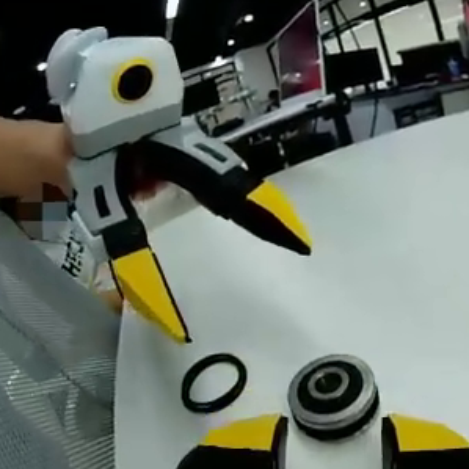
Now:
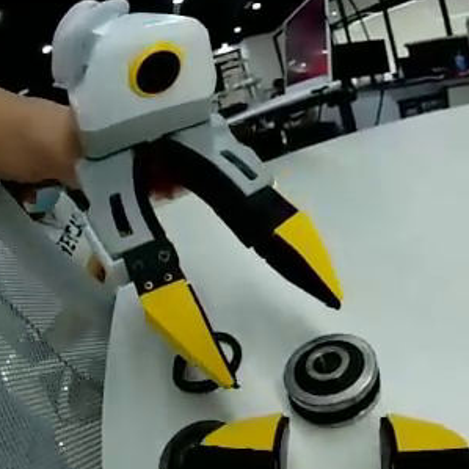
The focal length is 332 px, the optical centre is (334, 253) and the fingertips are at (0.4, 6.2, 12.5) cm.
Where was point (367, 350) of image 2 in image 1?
[365, 369]
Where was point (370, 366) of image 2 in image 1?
[369, 384]
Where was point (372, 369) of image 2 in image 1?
[371, 387]
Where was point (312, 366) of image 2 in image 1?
[314, 386]
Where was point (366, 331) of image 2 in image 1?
[362, 346]
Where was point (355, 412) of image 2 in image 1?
[356, 428]
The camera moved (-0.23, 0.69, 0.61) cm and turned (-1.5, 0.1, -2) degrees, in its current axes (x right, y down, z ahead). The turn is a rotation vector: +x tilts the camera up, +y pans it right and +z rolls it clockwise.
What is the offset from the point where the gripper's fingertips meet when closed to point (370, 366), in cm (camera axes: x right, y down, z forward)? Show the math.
In image 1: (369, 384)
Lens distortion: small
Without the rotation = (369, 384) rotated by (1.5, -0.1, 2) degrees = (364, 375)
Disparity in y = 375 − 366 = 9 px, too small to triangulate
Estimated depth ≈ 13.5 cm
Right of the camera ≈ 1.5 cm
Down from the camera ≈ 4.8 cm
Offset = (right, down, depth) − fingertips = (1.5, 4.8, 13.5) − (0.4, 6.2, 12.5) = (1.1, -1.4, 1.0) cm
Would closing now pinch that exact spot? maybe
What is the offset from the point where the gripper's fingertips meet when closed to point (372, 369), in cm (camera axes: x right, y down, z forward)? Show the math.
In image 1: (371, 387)
Lens distortion: small
Without the rotation = (371, 387) rotated by (1.5, -0.1, 2) degrees = (366, 378)
Disparity in y = 378 − 369 = 9 px, too small to triangulate
Estimated depth ≈ 13.4 cm
Right of the camera ≈ 1.6 cm
Down from the camera ≈ 4.9 cm
Offset = (right, down, depth) − fingertips = (1.6, 4.9, 13.4) − (0.4, 6.2, 12.5) = (1.2, -1.3, 0.9) cm
Would closing now pinch that exact spot? maybe
